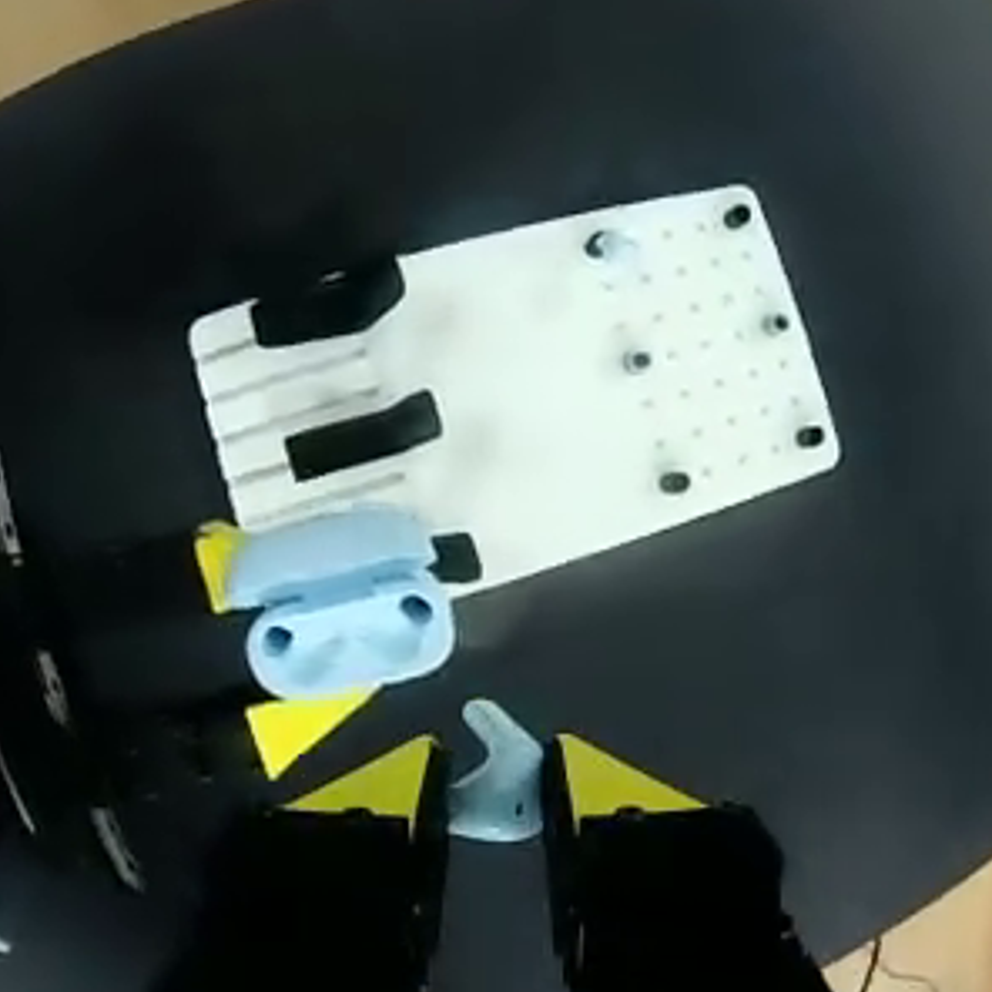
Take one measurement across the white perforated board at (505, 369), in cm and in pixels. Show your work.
Physical size ≈ 15.6 cm
Edge pixels: (468, 243), (562, 561)
Apparent size = √((562 - 468)² + (561 - 243)²) = 332 px
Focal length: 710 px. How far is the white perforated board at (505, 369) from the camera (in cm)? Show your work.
Distance from the camera = focal length × physical size / apparent size = 710 × 15.6 / 332 = 33.4 cm
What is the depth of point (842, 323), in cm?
36.1
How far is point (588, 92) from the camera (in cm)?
33.9
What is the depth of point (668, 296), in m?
0.34
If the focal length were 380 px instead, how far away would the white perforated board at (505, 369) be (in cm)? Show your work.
Distance from the camera = focal length × physical size / apparent size = 380 × 15.6 / 332 = 17.9 cm
